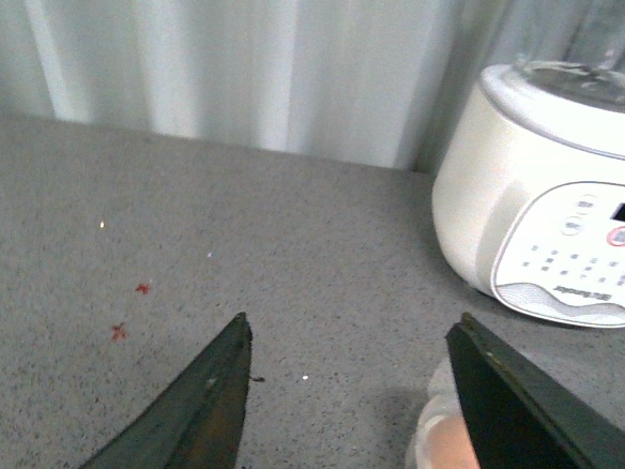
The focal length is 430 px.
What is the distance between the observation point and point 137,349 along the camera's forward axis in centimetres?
31.2

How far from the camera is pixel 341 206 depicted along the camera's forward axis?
53.0 centimetres

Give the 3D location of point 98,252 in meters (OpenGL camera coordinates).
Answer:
(-0.200, -0.017, -0.397)

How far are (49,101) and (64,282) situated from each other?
349 millimetres

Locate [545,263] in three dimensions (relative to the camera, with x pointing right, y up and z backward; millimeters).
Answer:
(183, -23, -336)

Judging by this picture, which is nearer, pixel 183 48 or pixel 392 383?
pixel 392 383

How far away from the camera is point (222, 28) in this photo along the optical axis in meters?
0.510

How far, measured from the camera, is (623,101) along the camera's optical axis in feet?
1.125

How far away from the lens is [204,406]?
0.225ft

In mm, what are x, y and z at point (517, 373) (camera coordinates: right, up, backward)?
(37, -25, -76)

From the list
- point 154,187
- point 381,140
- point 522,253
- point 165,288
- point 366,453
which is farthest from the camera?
point 381,140

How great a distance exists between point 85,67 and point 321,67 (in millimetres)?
307

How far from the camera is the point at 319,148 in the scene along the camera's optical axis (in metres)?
0.586

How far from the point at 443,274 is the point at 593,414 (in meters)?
0.378

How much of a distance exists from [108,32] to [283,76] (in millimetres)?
221

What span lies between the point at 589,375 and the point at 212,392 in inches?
15.26

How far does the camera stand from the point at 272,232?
460 millimetres

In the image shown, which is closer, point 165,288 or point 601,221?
point 601,221

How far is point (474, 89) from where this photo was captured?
1.284 feet

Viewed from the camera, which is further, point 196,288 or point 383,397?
point 196,288

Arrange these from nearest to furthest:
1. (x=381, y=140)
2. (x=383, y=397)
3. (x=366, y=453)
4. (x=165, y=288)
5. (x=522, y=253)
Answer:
(x=366, y=453) < (x=383, y=397) < (x=522, y=253) < (x=165, y=288) < (x=381, y=140)

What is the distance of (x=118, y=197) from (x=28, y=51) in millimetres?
252

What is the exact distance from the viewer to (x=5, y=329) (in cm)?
31.1
